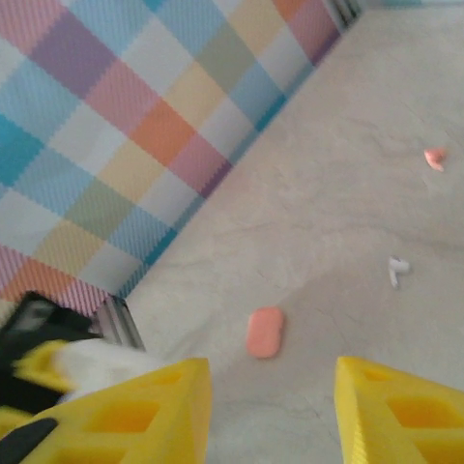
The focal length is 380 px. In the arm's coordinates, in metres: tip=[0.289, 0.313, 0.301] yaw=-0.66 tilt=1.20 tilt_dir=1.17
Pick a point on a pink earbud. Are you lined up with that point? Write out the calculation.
Pink earbud: pixel (435, 157)
Going straight down, the gripper lands: right of the image
Error right in the image ~ 0.054 m, after correcting for the viewing angle (in raw pixels, the point is left of the landing spot)
Error up in the image ~ 0.312 m
Image right, in the arm's axes = (cos(yaw), sin(yaw)) = (cos(-0.66), sin(-0.66)) = (0.790, -0.613)
Image up, in the arm's axes = (-sin(yaw), cos(yaw)) = (0.613, 0.790)
Move = error right * image right + error up * image up = 0.054 * (0.790, -0.613) + 0.312 * (0.613, 0.790) = (0.234, 0.213) m
Target = tip + move = (0.289, 0.313) + (0.234, 0.213) = (0.523, 0.526) m
Length of the move = sqrt(0.234**2 + 0.213**2) = 0.316 m
Lined up (within 0.02 m)? 0.316 >= 0.02, so no
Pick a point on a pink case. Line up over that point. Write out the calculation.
Pink case: pixel (265, 332)
Going straight down, the gripper lands: right of the image
Error right in the image ~ -0.185 m
Error up in the image ~ 0.157 m
Image right, in the arm's axes = (cos(yaw), sin(yaw)) = (cos(-0.66), sin(-0.66)) = (0.790, -0.613)
Image up, in the arm's axes = (-sin(yaw), cos(yaw)) = (0.613, 0.790)
Move = error right * image right + error up * image up = -0.185 * (0.790, -0.613) + 0.157 * (0.613, 0.790) = (-0.050, 0.237) m
Target = tip + move = (0.289, 0.313) + (-0.050, 0.237) = (0.239, 0.550) m
Length of the move = sqrt((-0.050)**2 + 0.237**2) = 0.242 m
Lined up before moving (within 0.02 m)? 0.242 >= 0.02, so no
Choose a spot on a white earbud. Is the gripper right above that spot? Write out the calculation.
White earbud: pixel (396, 271)
Going straight down, the gripper lands: right of the image
Error right in the image ~ -0.023 m
Error up in the image ~ 0.188 m
Image right, in the arm's axes = (cos(yaw), sin(yaw)) = (cos(-0.66), sin(-0.66)) = (0.790, -0.613)
Image up, in the arm's axes = (-sin(yaw), cos(yaw)) = (0.613, 0.790)
Move = error right * image right + error up * image up = -0.023 * (0.790, -0.613) + 0.188 * (0.613, 0.790) = (0.097, 0.163) m
Target = tip + move = (0.289, 0.313) + (0.097, 0.163) = (0.386, 0.476) m
Length of the move = sqrt(0.097**2 + 0.163**2) = 0.190 m
Lined up (within 0.02 m)? 0.190 >= 0.02, so no
